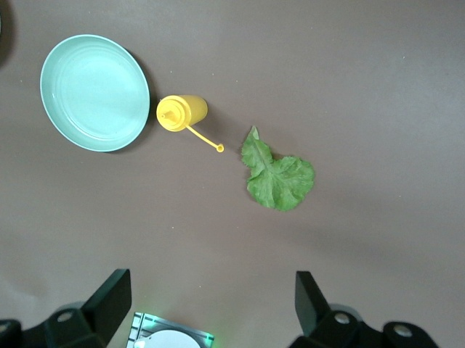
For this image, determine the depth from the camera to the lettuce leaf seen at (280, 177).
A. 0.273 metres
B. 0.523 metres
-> B
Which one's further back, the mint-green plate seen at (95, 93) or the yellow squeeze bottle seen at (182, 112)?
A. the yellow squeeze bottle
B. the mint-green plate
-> B
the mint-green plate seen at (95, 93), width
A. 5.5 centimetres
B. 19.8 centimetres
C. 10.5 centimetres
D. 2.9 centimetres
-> B
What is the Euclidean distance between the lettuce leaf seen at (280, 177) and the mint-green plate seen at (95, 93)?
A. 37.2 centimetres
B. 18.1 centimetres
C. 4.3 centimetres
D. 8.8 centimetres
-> A
